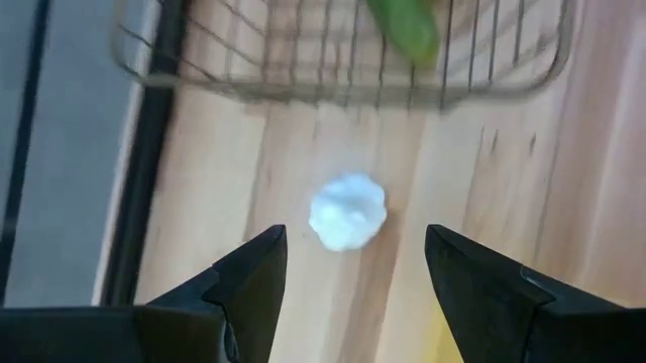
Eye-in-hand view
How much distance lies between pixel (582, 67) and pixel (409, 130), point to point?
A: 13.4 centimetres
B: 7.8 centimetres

A

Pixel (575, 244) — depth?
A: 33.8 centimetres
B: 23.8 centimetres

B

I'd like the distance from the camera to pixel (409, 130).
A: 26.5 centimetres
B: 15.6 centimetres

A

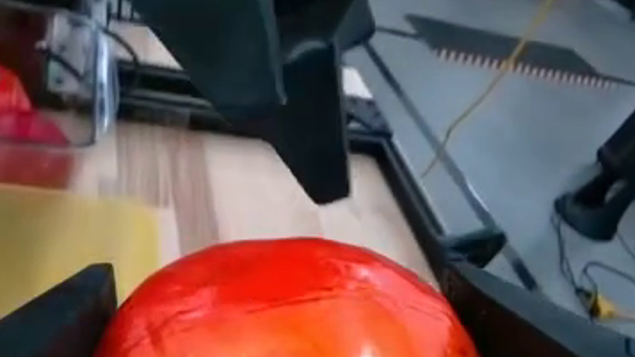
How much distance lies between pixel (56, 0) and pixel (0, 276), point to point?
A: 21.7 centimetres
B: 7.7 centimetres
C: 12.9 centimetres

A

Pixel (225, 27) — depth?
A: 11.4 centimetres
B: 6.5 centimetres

A

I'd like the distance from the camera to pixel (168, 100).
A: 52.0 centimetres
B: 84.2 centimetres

A

